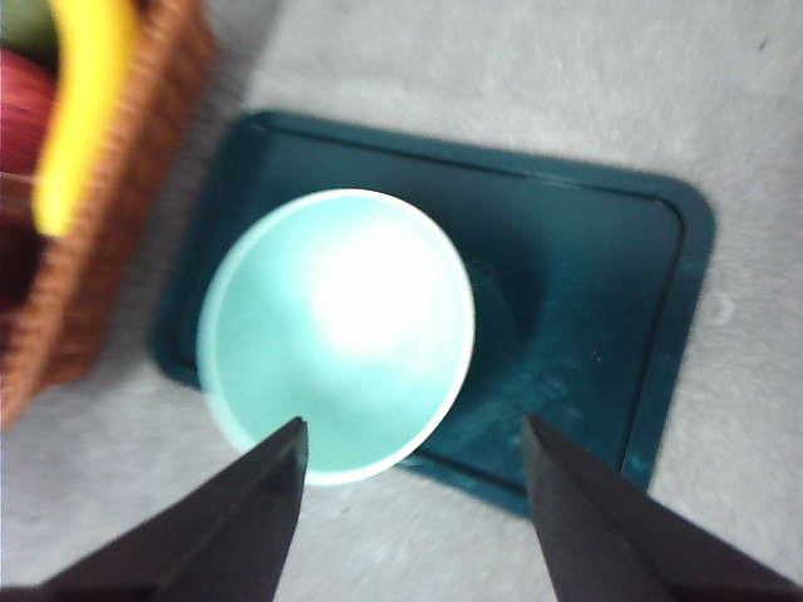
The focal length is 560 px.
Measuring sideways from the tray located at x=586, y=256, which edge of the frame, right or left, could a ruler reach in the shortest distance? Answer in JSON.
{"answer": "right"}
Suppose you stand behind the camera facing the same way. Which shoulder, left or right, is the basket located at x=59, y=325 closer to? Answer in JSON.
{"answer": "left"}
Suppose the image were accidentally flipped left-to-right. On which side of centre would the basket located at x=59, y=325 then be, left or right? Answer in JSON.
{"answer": "right"}
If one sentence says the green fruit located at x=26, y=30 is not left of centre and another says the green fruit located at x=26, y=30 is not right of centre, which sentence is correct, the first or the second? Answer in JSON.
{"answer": "the second"}
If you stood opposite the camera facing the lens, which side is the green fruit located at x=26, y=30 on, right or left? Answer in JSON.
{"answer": "right"}
